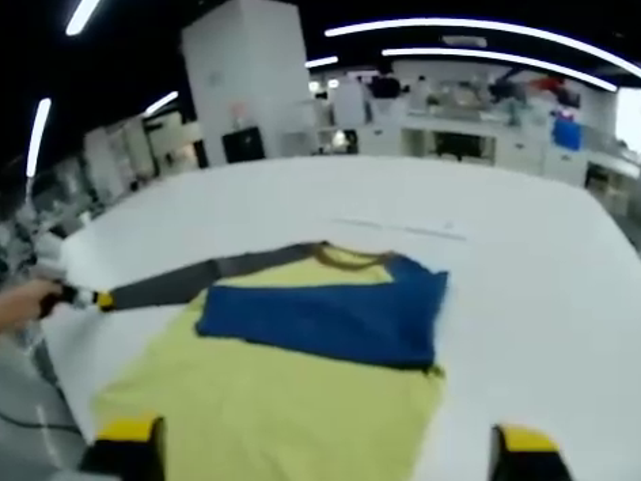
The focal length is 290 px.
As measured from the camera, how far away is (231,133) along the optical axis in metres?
2.56

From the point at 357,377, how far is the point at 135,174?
20.531 ft

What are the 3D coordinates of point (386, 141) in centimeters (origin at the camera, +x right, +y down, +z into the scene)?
(54.5, -84.8, 227.8)

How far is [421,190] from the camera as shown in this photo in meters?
0.70

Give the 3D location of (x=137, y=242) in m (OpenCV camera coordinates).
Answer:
(-0.540, -0.017, 0.726)

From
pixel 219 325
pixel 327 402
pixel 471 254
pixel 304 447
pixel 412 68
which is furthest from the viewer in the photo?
pixel 412 68

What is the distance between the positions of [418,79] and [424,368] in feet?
22.21

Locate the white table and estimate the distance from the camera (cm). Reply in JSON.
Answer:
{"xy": [527, 266], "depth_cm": 36.6}

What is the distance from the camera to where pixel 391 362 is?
0.845ft

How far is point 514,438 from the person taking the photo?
0.217ft

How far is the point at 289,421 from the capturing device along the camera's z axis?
217mm

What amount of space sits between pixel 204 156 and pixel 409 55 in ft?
16.69

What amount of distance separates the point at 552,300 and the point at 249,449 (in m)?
0.41

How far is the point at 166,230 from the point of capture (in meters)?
0.75

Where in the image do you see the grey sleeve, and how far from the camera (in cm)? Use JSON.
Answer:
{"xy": [201, 277], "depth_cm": 47.0}

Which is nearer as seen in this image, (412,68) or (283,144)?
(283,144)

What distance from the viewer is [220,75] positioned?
248.5cm

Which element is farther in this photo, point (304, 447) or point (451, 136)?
point (451, 136)

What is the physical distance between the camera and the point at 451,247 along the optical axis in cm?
44.2

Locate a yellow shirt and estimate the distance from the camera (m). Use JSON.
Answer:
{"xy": [283, 416], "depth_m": 0.223}
